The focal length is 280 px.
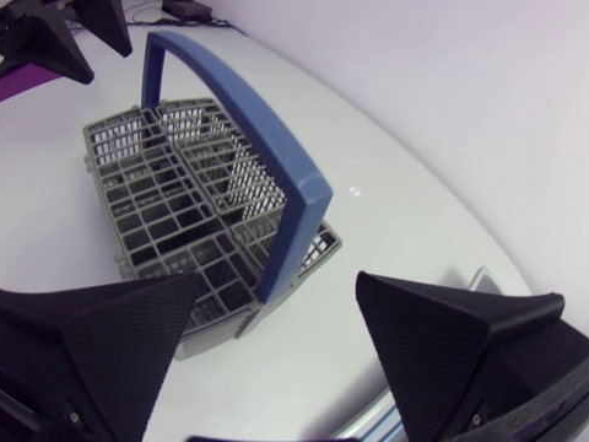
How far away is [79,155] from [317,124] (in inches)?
17.46

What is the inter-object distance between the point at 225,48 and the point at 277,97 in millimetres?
295

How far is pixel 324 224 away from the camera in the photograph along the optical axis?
0.220m

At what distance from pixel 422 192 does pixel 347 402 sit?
42.6cm

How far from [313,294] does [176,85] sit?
478mm

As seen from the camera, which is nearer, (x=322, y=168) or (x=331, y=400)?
(x=331, y=400)

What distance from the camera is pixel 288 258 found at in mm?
135

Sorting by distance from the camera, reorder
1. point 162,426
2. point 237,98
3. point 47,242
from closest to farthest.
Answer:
point 237,98, point 162,426, point 47,242

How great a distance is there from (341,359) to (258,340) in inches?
3.72

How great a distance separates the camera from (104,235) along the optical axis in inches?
10.52

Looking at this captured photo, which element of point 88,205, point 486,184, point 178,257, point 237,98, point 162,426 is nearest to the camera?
point 237,98

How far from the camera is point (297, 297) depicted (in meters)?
0.308

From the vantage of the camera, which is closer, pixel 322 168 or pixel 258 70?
pixel 322 168

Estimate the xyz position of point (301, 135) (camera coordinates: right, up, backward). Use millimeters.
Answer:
(13, 158, -502)

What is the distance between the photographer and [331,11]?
0.578 metres

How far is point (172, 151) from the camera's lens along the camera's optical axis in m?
0.216

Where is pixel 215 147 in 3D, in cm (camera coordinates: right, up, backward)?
(-7.0, 6.5, -23.6)

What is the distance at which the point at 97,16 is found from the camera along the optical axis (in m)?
0.159

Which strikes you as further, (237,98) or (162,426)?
(162,426)

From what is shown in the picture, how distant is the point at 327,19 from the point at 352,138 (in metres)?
0.366

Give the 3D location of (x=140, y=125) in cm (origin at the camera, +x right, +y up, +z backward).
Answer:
(-14.4, 8.8, -22.2)

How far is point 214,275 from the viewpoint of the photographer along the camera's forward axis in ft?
0.559

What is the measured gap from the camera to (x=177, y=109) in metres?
0.251
